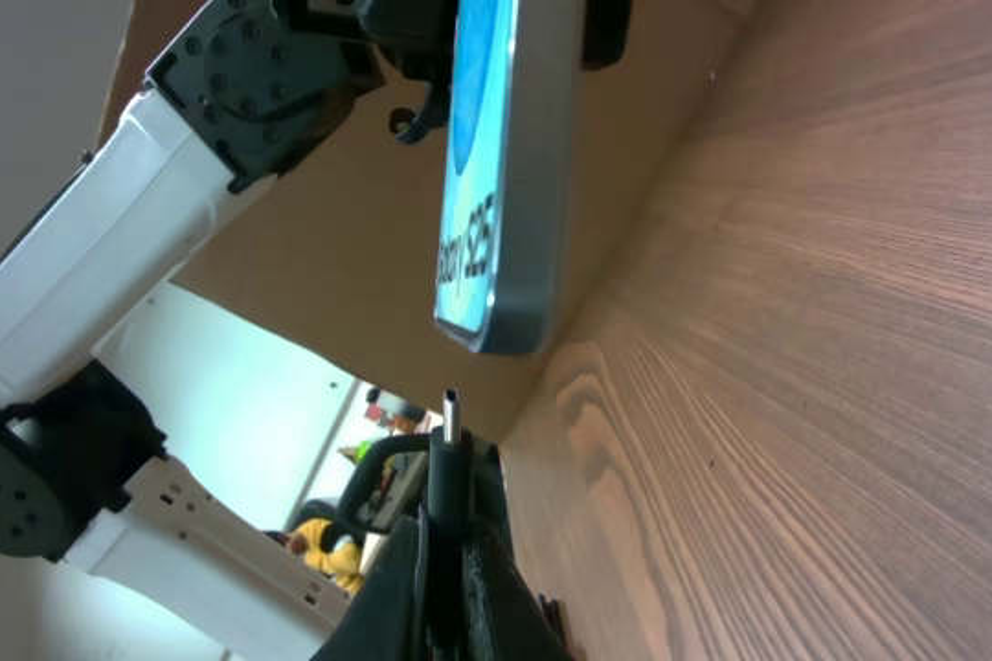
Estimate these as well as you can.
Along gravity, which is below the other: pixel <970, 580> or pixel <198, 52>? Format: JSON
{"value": "pixel <970, 580>"}

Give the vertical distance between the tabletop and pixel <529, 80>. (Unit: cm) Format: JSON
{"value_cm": 25.5}

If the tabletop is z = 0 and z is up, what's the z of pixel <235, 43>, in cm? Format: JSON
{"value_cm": 35.1}

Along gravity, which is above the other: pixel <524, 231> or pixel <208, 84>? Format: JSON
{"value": "pixel <208, 84>"}

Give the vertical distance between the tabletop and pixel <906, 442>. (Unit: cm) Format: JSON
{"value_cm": 0.0}

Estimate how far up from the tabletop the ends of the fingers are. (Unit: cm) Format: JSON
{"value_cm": 23.2}

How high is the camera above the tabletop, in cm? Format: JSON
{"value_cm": 25.8}

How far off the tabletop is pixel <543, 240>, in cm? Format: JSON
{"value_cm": 24.7}

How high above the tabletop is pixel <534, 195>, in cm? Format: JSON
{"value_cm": 24.9}

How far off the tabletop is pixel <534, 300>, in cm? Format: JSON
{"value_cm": 24.5}

